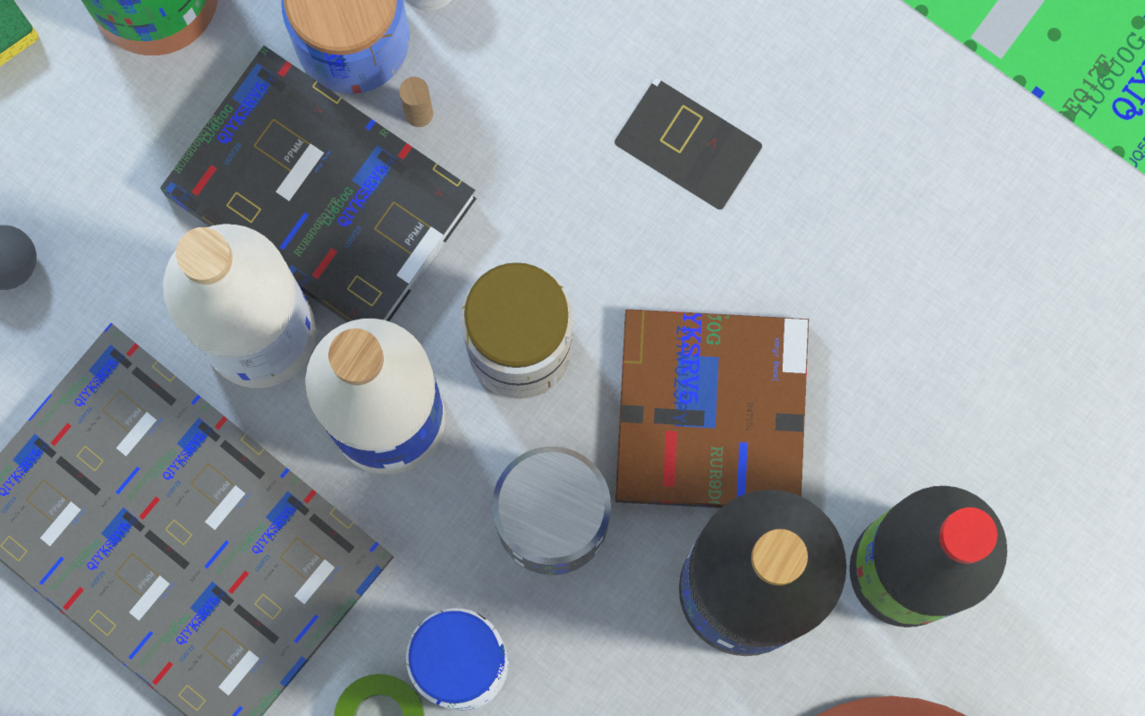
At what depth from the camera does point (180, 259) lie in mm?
1629

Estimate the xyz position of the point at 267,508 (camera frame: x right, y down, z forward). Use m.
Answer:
(-0.199, 0.098, 1.894)

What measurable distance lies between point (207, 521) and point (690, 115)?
42.0 centimetres

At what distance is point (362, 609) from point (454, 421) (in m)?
0.137

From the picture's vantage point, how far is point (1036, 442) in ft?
6.295

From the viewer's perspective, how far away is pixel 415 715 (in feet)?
6.150

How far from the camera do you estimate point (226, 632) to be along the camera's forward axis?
188.3 cm

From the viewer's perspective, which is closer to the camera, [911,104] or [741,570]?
[741,570]

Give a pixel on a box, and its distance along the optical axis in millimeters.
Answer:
(710, 407), 1901 millimeters

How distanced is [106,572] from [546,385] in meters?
0.311

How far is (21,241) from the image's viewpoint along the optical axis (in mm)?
1900

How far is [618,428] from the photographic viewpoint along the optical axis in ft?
6.297

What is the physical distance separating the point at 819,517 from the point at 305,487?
15.34 inches

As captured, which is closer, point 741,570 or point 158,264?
point 741,570

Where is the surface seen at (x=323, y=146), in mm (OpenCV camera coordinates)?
(-164, -140, 1915)

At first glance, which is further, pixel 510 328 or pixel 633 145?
pixel 633 145

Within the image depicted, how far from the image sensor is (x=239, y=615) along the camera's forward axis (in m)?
1.884

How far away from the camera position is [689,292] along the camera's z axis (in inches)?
76.06
